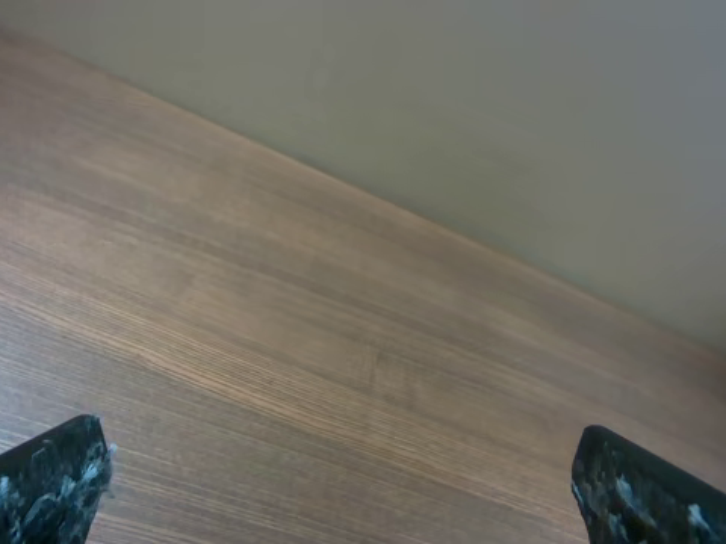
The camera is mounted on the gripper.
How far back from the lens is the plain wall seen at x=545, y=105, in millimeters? 576 millimeters.
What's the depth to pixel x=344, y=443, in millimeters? Around 329 millimeters.
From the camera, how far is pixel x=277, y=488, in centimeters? Its depth is about 28.5 centimeters.
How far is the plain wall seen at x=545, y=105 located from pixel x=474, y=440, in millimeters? Approximately 399 millimeters.
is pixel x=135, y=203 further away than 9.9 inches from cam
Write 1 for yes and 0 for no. 1
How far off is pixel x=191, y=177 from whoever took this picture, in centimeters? Close to 49.5 centimeters.
